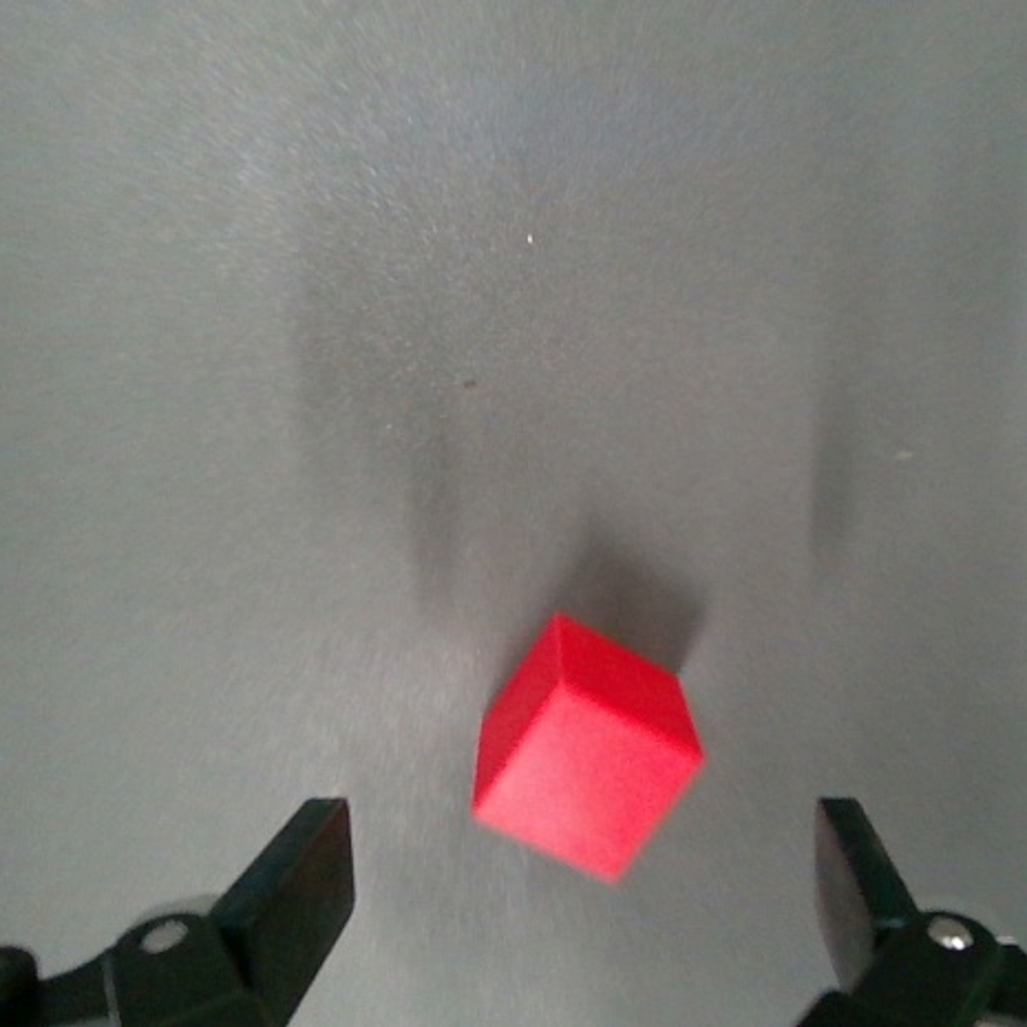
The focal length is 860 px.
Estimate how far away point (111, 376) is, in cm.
18.1
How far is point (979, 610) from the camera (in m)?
0.210
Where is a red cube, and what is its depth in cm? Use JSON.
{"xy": [588, 740], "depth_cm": 16.5}
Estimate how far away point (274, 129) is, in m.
0.174
